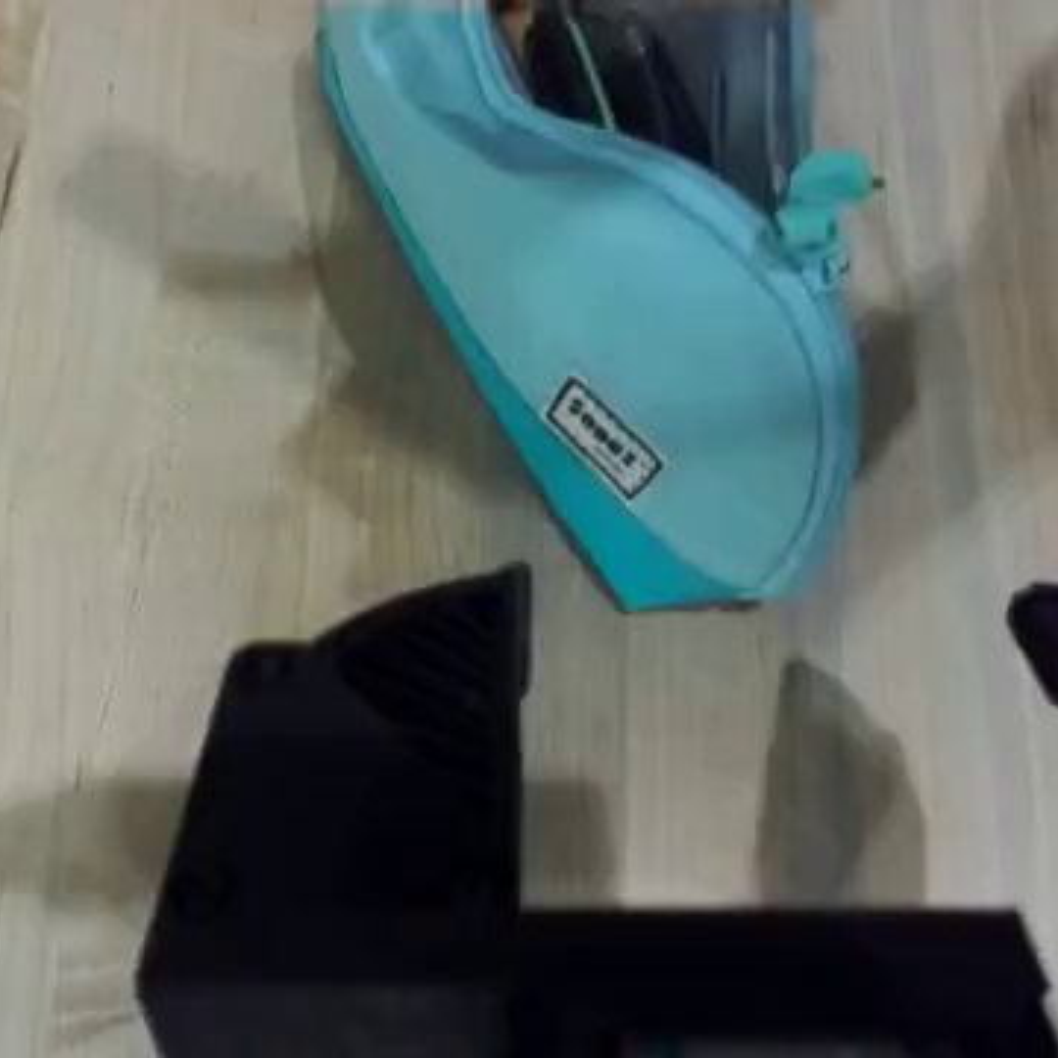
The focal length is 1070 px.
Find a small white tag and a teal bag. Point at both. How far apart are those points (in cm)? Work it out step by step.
Small white tag: at (592, 427), depth: about 27.1 cm
Teal bag: at (633, 268), depth: about 24.9 cm
Offset across the image: about 3.6 cm
Depth offset = 27.1 - 24.9 = 2.2 cm
Distance = sqrt(offset across the image^2 + depth offset^2) = sqrt(3.6^2 + 2.2^2) = 4.2 cm
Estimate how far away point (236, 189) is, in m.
0.32
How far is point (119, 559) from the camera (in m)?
0.28
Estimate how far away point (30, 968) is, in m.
0.25
